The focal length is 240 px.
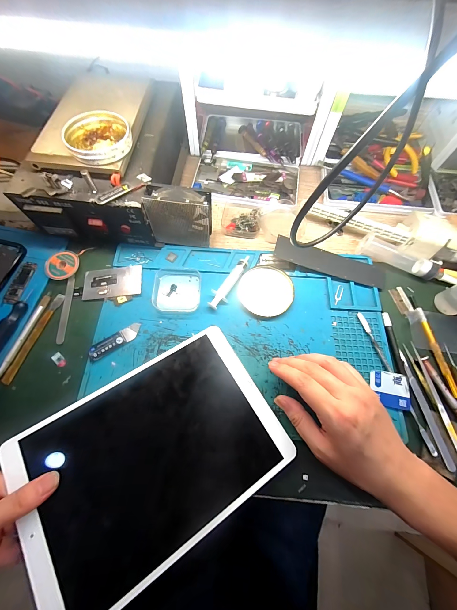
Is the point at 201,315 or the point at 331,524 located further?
the point at 331,524

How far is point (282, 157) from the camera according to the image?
0.415 metres

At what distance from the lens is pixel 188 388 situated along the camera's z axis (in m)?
0.273

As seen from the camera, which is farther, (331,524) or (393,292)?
(331,524)

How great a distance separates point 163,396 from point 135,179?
264 millimetres

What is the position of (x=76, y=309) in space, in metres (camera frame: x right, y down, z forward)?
(-0.206, 0.006, 0.321)

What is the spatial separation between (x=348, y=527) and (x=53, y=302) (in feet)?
3.742

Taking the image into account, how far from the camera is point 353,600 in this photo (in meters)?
0.740

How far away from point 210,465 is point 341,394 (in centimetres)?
15.1

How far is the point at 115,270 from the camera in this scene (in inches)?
13.40

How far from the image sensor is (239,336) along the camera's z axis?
31.1 centimetres

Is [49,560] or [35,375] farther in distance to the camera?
[35,375]

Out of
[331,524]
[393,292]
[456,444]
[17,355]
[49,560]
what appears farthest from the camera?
[331,524]

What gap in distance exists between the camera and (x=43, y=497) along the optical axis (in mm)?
211

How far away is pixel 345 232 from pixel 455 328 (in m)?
0.200

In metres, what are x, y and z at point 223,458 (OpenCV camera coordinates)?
(-0.006, 0.162, 0.250)

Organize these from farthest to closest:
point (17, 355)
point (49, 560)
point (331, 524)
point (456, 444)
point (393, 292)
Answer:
point (331, 524) → point (393, 292) → point (17, 355) → point (456, 444) → point (49, 560)

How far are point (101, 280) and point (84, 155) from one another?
151mm

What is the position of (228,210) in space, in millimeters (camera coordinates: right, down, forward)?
(0, -157, 393)

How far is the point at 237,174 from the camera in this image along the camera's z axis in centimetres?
41.3

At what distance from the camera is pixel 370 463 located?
205 mm

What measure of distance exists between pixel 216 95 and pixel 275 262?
269 mm

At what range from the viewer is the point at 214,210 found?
0.393 metres
